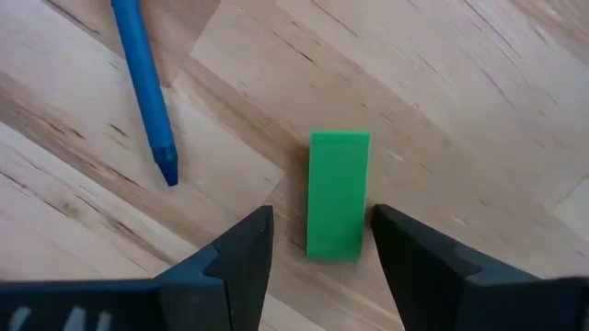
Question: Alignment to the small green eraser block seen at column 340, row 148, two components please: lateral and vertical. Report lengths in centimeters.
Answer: right 0.1; up 2.9

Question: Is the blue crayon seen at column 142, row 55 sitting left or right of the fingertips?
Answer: left

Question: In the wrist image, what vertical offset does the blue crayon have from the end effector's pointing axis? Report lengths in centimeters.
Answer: up 5.5

